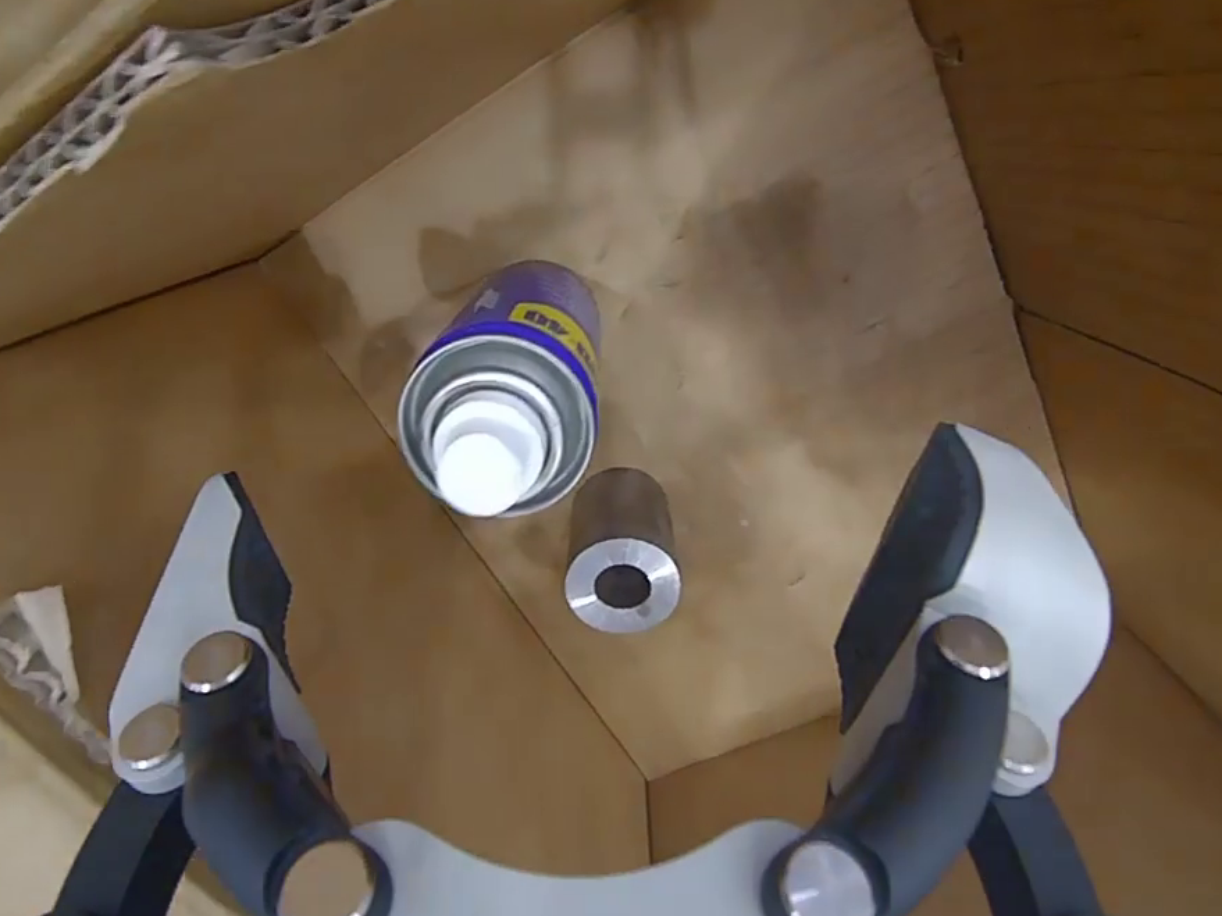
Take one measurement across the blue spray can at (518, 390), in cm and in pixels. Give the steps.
Real size ≈ 4.2 cm
Edge pixels: (402, 390), (597, 390)
Size in the image = 597 - 402 = 195 px
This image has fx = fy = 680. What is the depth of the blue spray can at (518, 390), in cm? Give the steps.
Depth = focal length * real size / size in the image = 680 * 4.2 / 195 = 14.6 cm
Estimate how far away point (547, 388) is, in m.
0.143
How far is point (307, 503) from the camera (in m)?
0.196
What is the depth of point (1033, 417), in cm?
24.6
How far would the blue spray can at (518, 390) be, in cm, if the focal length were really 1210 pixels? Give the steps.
Depth = focal length * real size / size in the image = 1210 * 4.2 / 195 = 26.1 cm
